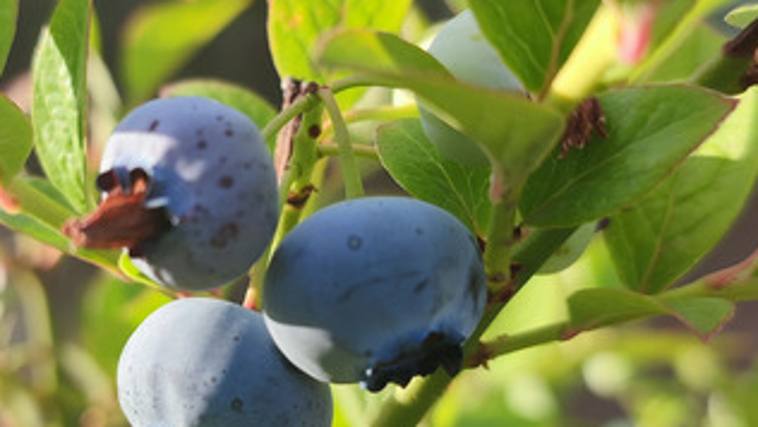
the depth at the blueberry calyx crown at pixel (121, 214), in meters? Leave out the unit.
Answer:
0.130
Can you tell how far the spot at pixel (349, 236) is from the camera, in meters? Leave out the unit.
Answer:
0.129
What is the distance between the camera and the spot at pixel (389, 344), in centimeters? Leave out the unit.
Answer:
13.0
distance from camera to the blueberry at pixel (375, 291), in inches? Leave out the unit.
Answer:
5.0
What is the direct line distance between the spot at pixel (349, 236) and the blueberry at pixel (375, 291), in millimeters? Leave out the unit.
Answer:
4
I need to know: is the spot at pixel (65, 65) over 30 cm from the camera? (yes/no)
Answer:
no
